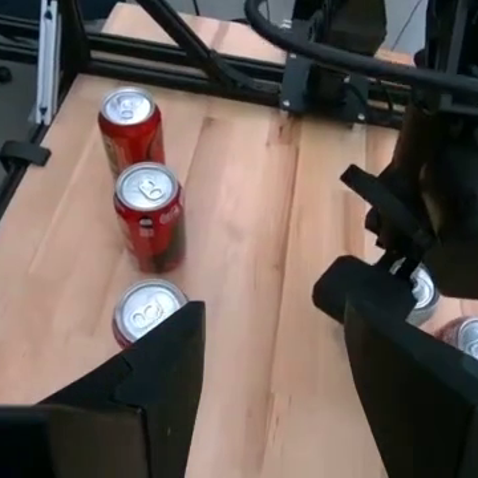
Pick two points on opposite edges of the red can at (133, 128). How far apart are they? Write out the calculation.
Actual span ≈ 6.1 cm
Endpoints: (103, 137), (161, 121)
Apparent span = √((161 - 103)² + (137 - 121)²) = 60 px
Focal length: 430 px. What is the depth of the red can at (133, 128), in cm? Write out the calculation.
Depth = focal length × actual span / apparent span = 430 × 6.1 / 60 = 43.7 cm
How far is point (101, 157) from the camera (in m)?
0.554
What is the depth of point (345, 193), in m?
0.561
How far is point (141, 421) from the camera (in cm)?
5.8
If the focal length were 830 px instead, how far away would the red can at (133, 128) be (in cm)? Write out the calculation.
Depth = focal length × actual span / apparent span = 830 × 6.1 / 60 = 84.4 cm
